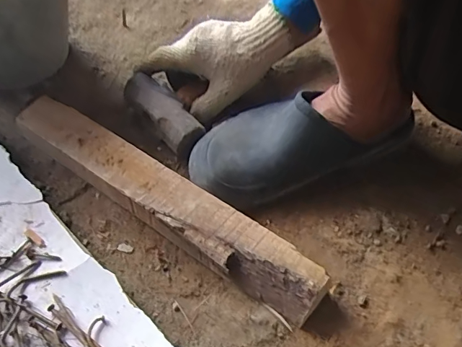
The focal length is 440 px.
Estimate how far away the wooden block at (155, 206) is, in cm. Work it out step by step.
Edge pixels: (28, 104), (319, 303)
True size ≈ 37.6 cm
Size in the image = √((319 − 28)² + (303 − 104)²) = 353 px
Depth = focal length × true size ÷ size in the image = 440 × 37.6 ÷ 353 = 46.9 cm
